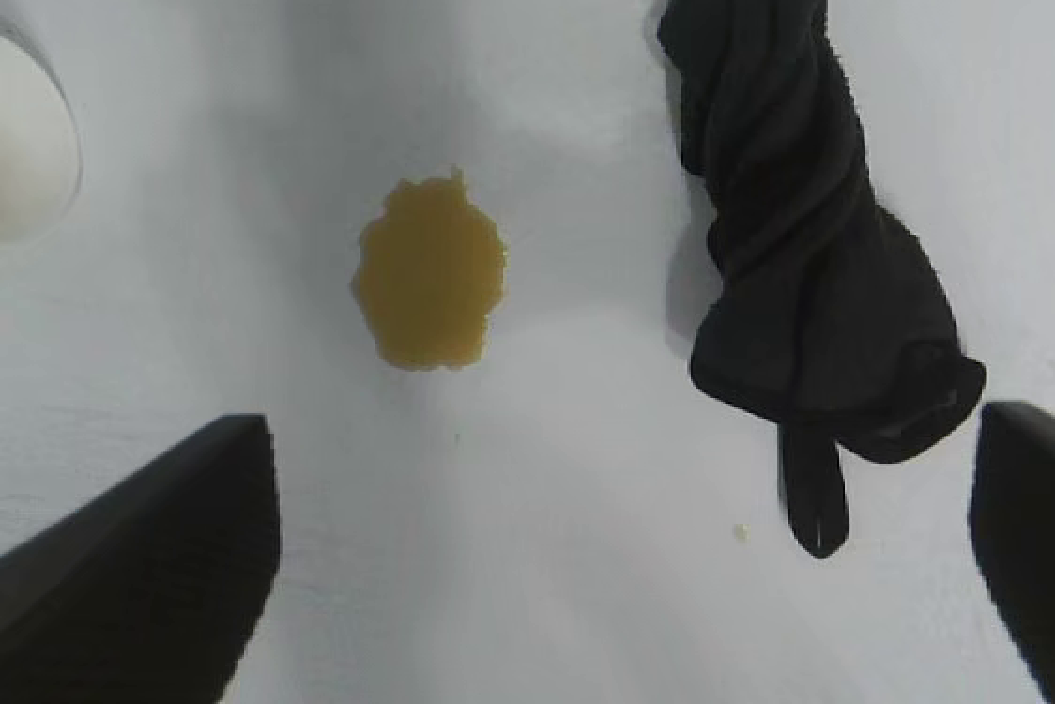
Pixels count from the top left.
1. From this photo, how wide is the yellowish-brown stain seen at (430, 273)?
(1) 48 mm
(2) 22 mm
1
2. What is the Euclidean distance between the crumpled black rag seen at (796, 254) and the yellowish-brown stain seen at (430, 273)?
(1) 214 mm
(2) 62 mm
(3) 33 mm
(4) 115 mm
4
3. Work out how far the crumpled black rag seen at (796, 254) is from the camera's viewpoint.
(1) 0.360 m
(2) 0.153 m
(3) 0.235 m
3
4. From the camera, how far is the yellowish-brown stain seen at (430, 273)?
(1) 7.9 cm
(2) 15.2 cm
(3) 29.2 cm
3
